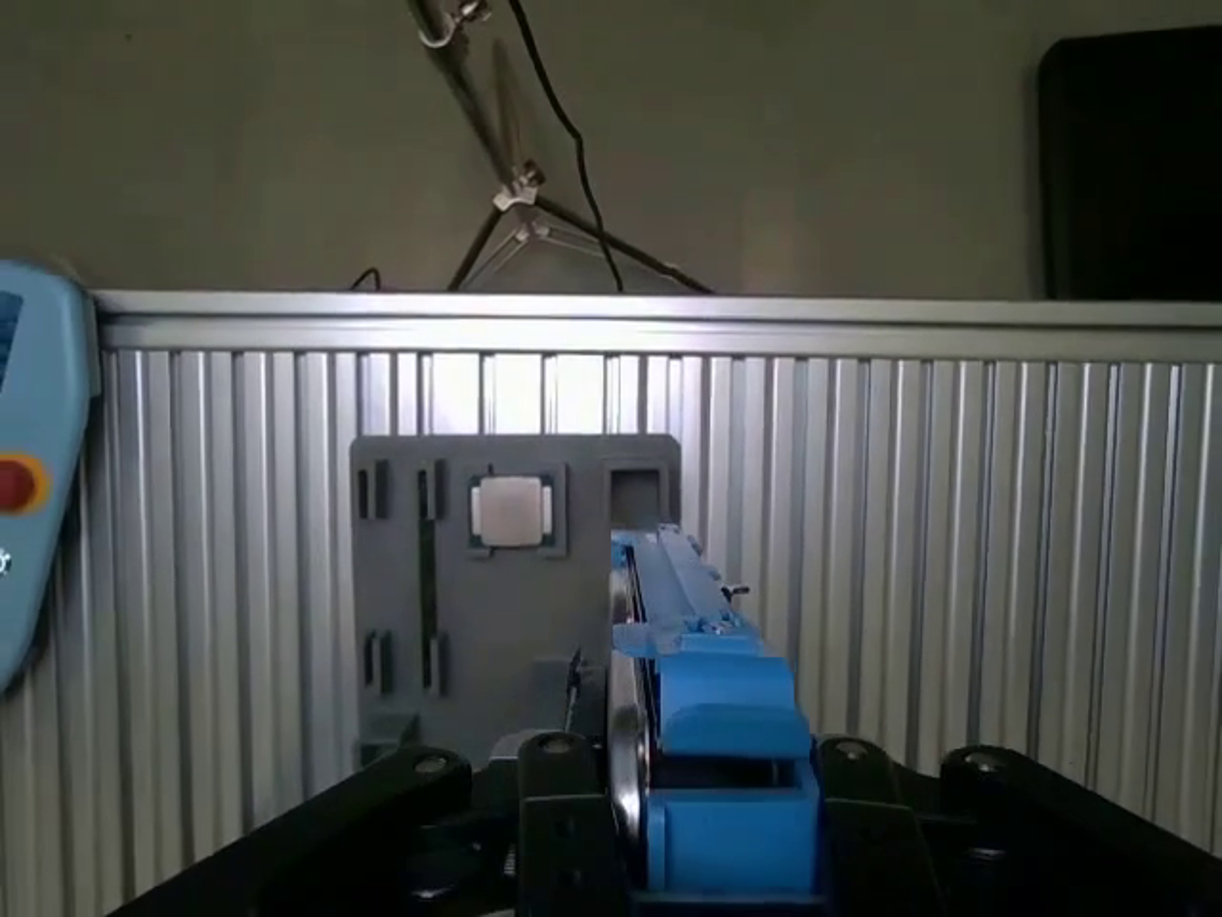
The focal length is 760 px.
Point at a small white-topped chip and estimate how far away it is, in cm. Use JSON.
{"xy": [510, 511], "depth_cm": 46.0}
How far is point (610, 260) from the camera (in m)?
1.236
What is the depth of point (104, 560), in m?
0.480
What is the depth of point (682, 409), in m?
0.480
